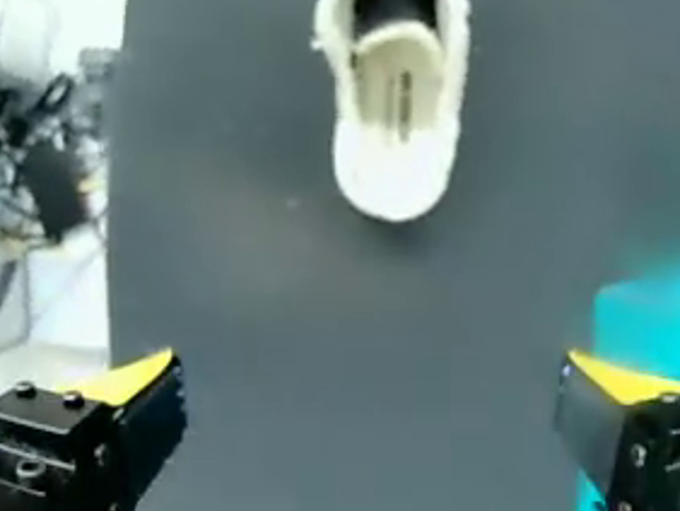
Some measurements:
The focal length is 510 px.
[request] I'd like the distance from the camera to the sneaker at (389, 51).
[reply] 11.8 in from the camera.
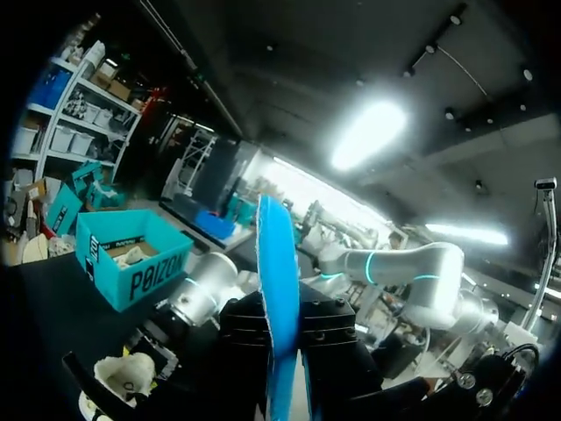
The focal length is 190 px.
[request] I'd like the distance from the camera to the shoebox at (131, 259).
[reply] 17.7 in from the camera.
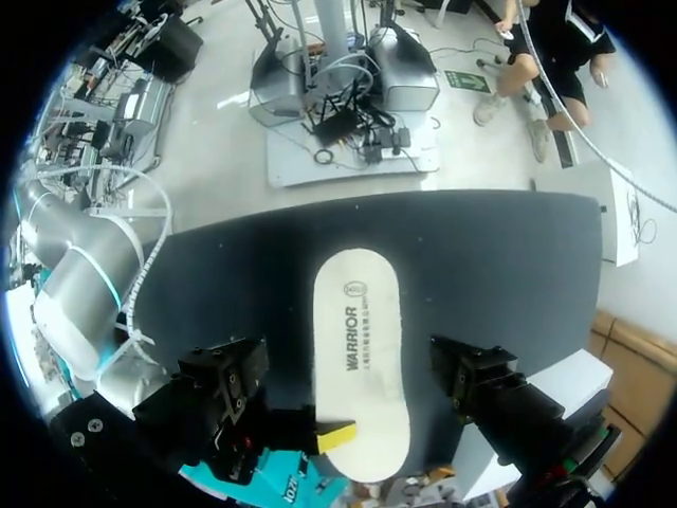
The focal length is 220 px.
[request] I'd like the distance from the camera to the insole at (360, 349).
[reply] 6.3 in from the camera.
